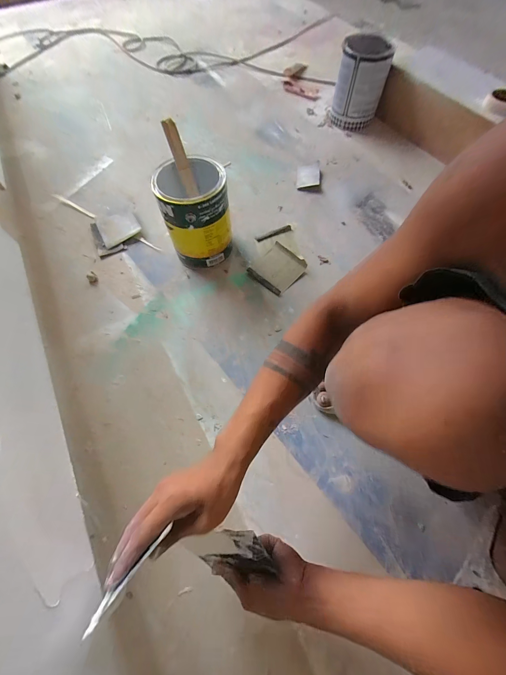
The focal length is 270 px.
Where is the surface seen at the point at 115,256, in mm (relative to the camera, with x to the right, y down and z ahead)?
(-380, -224, 762)

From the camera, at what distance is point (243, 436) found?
35.1 centimetres

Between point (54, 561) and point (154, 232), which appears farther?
point (154, 232)

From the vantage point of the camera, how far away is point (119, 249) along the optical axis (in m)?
0.771

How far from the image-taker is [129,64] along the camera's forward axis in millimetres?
1168

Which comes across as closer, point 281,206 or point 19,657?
point 19,657

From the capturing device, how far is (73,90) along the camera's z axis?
1.130m

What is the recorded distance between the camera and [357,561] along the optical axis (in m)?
0.475

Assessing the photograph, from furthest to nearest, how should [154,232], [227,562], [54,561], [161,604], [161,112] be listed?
1. [161,112]
2. [154,232]
3. [161,604]
4. [227,562]
5. [54,561]

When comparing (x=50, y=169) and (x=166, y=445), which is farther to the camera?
(x=50, y=169)

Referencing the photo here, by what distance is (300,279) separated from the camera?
716 millimetres

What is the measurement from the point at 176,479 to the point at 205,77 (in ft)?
4.878

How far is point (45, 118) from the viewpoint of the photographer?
1.073 m

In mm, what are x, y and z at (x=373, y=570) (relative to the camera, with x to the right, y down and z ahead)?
(206, 397, 469)

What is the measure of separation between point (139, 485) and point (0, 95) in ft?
4.988

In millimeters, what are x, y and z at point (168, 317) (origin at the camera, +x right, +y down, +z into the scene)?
(-210, -51, 685)

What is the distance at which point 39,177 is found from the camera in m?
0.873

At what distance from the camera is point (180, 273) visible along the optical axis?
73.3cm

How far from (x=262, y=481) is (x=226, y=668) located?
263 mm

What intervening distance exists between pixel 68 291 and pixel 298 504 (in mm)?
730

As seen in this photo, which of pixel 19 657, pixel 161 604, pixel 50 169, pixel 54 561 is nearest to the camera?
pixel 19 657

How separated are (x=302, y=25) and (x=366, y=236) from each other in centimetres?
144.8

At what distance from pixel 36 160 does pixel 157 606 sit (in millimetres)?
1274
